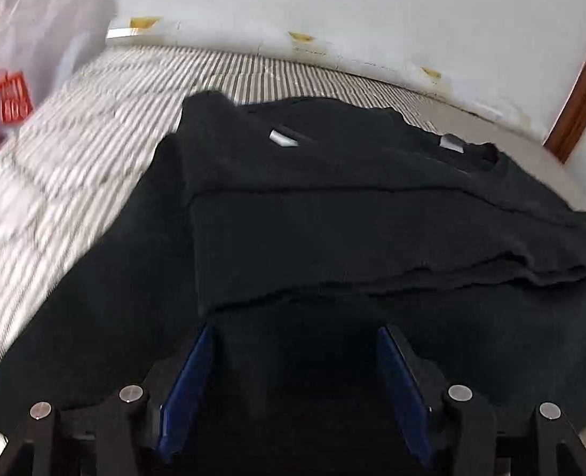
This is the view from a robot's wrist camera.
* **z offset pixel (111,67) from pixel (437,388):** 248 mm
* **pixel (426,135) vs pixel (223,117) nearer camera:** pixel (223,117)
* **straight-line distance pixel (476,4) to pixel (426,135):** 379 mm
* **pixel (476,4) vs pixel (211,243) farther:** pixel (476,4)
